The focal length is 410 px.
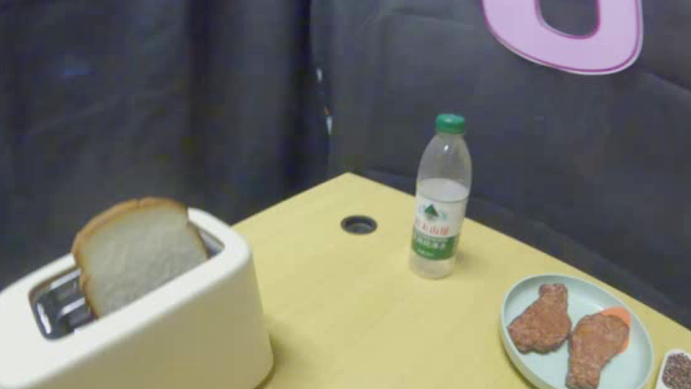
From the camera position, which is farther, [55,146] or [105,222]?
[55,146]

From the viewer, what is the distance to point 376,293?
0.478 meters

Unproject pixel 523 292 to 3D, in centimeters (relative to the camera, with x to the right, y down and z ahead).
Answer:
(22.3, 12.6, 46.1)

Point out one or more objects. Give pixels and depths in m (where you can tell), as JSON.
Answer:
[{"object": "pale blue plate", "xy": [629, 372], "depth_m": 0.343}, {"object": "white toaster", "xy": [136, 353], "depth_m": 0.216}, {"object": "water bottle", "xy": [442, 197]}]

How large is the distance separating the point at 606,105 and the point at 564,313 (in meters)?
0.359

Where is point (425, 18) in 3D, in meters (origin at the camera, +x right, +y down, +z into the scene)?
(0.136, -0.353, 0.625)

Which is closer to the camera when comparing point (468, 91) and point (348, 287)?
point (348, 287)

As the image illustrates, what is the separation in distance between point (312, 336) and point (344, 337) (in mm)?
35

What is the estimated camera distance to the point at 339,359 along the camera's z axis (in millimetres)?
380

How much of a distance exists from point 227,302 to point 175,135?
0.520 m

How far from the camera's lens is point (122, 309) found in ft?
0.711

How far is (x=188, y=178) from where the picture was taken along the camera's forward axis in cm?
73.7

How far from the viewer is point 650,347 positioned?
1.141ft

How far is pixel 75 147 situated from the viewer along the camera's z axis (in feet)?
1.875

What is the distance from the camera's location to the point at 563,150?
58.8cm

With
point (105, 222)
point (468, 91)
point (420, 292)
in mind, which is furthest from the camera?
point (468, 91)

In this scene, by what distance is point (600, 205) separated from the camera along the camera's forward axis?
1.885ft

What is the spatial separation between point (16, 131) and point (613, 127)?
89.5 centimetres
